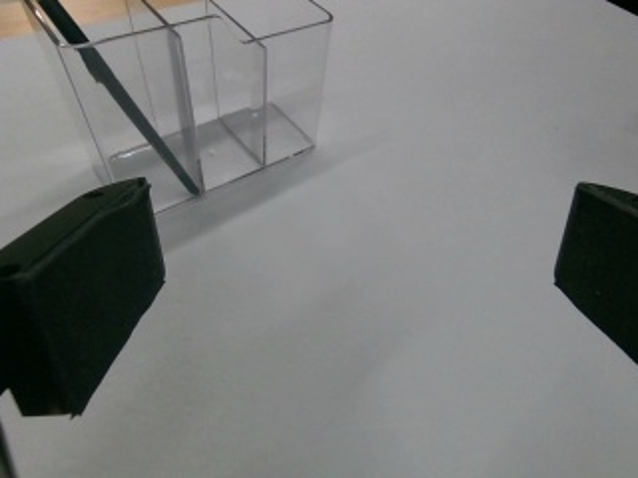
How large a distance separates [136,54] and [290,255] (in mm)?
116

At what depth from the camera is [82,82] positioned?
165 millimetres

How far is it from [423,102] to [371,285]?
17.7 centimetres

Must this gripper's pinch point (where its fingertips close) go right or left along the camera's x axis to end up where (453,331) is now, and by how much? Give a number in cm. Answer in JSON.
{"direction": "right", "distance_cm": 5.8}

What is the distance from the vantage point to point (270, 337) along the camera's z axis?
0.666 ft

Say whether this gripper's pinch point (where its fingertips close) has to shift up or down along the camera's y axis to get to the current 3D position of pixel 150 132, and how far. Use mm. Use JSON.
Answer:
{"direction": "up", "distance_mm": 44}

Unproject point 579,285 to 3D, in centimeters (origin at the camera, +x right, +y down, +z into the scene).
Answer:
(5.3, 1.0, 8.6)

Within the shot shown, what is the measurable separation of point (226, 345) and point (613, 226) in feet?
0.534

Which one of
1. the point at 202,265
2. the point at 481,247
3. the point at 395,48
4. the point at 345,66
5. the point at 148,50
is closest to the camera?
the point at 148,50

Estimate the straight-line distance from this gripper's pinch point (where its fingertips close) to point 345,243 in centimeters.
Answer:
13.4

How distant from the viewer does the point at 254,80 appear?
0.701ft

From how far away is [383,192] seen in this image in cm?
26.9

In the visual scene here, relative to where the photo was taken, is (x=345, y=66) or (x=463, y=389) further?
(x=345, y=66)

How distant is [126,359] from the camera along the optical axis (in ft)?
0.624

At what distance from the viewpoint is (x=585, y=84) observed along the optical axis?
14.73 inches

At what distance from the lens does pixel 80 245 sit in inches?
2.67

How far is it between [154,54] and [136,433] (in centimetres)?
15.0

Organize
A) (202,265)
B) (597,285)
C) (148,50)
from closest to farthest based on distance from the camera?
1. (597,285)
2. (148,50)
3. (202,265)

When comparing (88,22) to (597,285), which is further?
(88,22)

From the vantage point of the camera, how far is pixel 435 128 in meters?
0.314

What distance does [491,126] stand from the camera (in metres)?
0.322

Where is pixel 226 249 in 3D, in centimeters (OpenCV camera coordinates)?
(-4.9, 0.6, 23.1)

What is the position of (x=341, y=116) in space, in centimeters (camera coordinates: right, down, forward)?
(1.7, -8.9, 31.2)

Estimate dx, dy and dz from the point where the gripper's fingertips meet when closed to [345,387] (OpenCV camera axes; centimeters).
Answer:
(0.3, 7.0, 8.4)

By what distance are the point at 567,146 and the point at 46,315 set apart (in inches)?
13.71

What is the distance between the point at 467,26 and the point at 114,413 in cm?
43.5

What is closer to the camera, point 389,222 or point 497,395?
point 497,395
